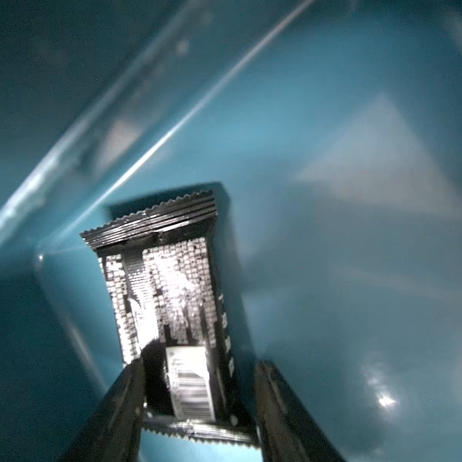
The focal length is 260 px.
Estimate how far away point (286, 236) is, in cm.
9.3
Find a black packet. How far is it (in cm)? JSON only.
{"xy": [153, 247], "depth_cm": 9.5}
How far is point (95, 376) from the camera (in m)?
0.123
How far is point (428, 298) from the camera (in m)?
0.081
